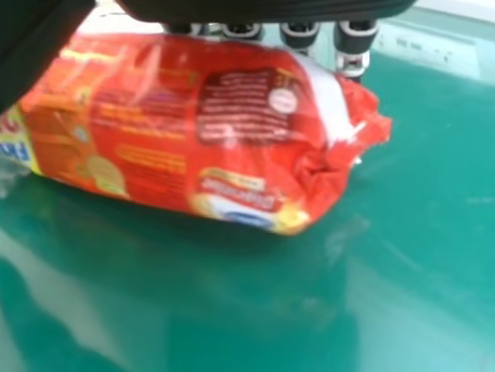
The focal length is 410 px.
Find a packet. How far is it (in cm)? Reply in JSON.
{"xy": [177, 124], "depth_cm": 11.4}
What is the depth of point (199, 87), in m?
0.116
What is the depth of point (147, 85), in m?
0.120
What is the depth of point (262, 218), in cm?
11.3
